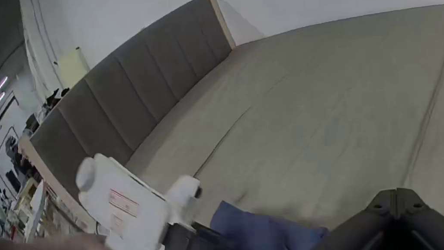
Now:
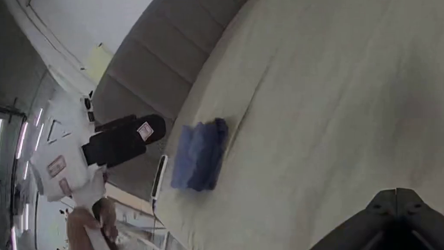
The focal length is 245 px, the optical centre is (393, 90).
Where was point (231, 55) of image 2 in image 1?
[201, 107]
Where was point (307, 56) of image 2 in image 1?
[270, 123]
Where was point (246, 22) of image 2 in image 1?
[220, 80]
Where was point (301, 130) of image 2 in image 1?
[253, 185]
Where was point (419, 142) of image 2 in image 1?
[352, 206]
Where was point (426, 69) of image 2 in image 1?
[367, 148]
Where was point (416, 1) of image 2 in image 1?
[370, 90]
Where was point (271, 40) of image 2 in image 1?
[239, 103]
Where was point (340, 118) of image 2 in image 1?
[289, 179]
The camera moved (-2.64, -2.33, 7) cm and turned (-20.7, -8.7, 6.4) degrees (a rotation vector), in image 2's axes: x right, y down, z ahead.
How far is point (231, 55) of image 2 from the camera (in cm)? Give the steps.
Match in image 1: (201, 107)
Lens distortion: too large to triangulate
Estimated depth ≈ 72.3 cm
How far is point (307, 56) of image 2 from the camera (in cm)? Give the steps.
Match in image 1: (270, 123)
Lens distortion: too large to triangulate
Estimated depth ≈ 51.2 cm
